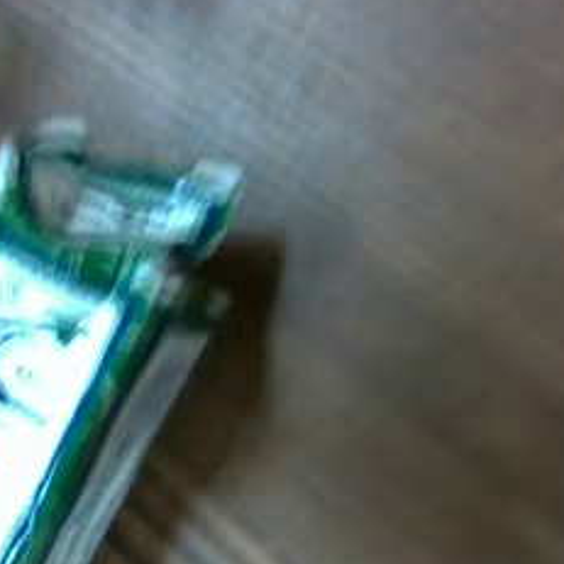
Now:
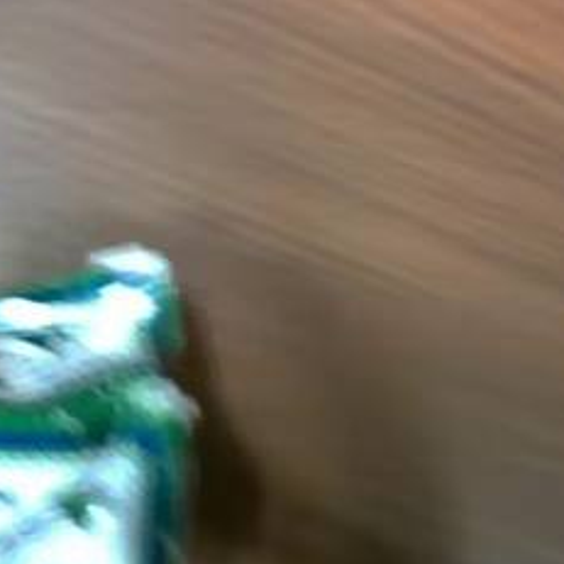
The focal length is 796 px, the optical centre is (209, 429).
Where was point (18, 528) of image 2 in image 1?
moved
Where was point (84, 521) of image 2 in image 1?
moved
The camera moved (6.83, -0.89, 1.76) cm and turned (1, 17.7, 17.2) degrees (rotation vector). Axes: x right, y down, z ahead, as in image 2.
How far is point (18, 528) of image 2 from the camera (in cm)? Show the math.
Match in image 1: it moved, so can't triangulate
Estimated depth ≈ 7.2 cm
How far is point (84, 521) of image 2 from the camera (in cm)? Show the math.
Match in image 1: it moved, so can't triangulate
Estimated depth ≈ 7.3 cm
